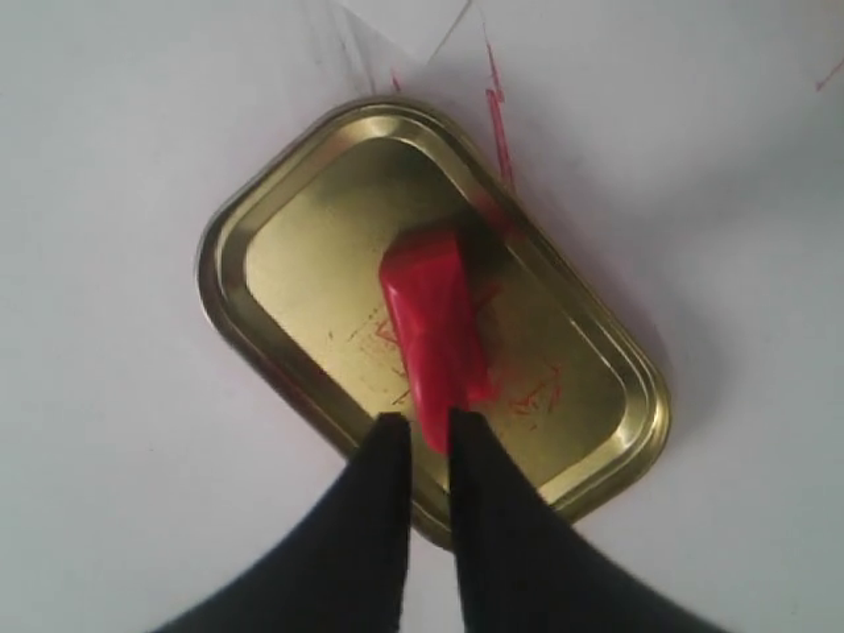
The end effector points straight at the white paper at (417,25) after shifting 0cm left and 8cm up.
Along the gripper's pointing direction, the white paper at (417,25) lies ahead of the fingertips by 7cm.
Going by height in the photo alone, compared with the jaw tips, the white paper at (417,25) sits higher.
